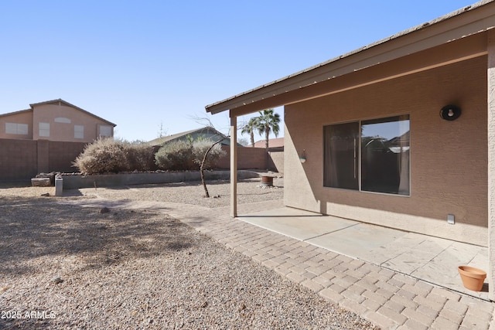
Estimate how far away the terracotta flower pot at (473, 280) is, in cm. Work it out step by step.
Endpoints: (458, 273), (486, 273)
Real span: about 29.5 cm
Span in the image = 486 - 458 = 28 px
Focal length: about 230 px
Depth = focal length * real span / span in the image = 230 * 29.5 / 28 = 242.3 cm
